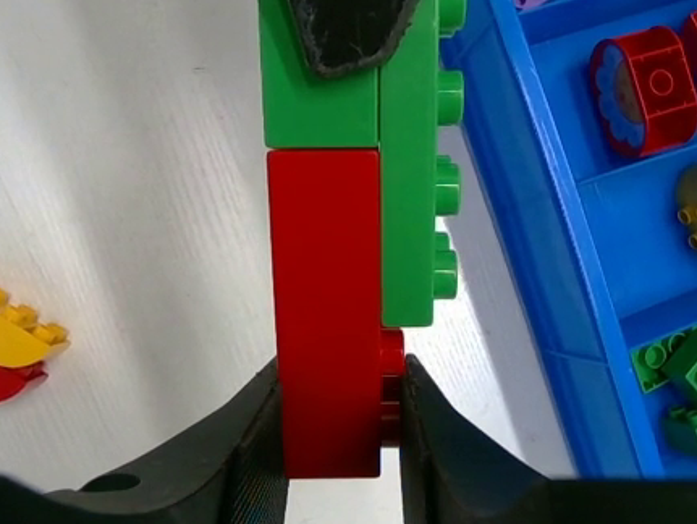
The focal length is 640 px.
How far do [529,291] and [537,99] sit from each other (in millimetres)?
114

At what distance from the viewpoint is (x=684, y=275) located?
356 millimetres

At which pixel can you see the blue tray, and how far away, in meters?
(528, 248), 0.326 meters

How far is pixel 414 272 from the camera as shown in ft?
0.364

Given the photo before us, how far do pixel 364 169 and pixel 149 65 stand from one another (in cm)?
25.8

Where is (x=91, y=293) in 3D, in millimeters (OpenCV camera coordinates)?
(-127, 16, 318)

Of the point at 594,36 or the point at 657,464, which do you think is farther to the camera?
the point at 594,36

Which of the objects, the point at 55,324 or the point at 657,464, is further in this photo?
the point at 55,324

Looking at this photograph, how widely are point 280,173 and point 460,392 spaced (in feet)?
0.856

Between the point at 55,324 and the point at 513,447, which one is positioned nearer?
the point at 55,324

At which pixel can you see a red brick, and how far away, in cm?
(325, 304), 11.2 cm

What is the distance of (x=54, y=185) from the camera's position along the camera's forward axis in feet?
1.044

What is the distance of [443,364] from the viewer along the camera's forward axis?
341mm

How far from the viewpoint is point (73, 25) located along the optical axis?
1.060ft

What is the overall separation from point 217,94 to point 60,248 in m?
0.109

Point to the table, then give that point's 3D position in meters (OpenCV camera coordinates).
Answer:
(99, 94), at (-0.123, -0.083, 0.323)

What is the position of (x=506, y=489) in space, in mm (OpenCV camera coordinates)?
(19, 27, 72)

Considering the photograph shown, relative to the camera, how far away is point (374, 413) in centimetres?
11.8

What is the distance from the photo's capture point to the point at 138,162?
0.324m

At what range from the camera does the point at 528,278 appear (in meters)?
0.337
